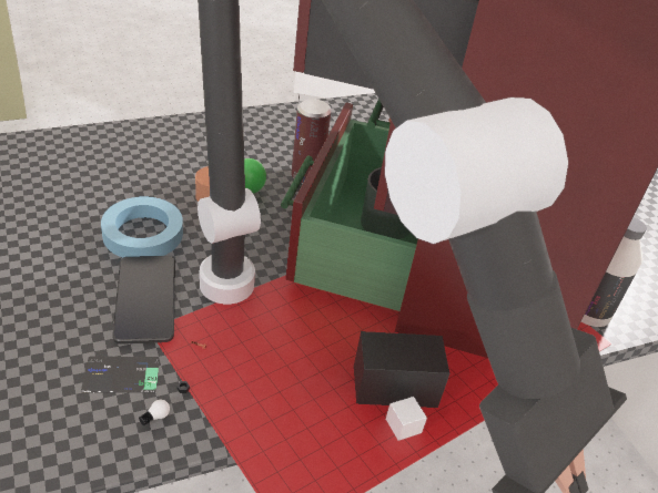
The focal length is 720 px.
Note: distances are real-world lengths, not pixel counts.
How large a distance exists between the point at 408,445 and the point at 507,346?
491 millimetres

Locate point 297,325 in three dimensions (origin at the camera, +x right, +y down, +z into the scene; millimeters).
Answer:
(-41, 104, 949)

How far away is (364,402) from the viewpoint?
863 millimetres

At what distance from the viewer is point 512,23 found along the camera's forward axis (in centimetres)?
66.9

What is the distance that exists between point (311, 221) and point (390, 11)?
0.544 metres

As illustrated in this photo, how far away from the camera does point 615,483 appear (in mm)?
1577

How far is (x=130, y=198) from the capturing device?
1071 mm

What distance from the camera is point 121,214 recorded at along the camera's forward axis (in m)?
1.049

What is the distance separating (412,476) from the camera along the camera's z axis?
153.0 cm

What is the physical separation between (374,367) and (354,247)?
0.167 metres

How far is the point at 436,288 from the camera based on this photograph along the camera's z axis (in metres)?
0.893

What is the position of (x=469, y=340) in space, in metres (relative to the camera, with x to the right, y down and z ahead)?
(0.180, 0.121, 0.933)

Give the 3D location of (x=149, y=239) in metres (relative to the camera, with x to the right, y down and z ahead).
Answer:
(-0.253, -0.009, 1.007)

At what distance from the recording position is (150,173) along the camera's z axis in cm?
116.3

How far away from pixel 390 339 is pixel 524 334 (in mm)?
500

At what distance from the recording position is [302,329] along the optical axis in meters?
0.944

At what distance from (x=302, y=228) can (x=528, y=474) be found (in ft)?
1.833

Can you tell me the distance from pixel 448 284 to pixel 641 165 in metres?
0.261
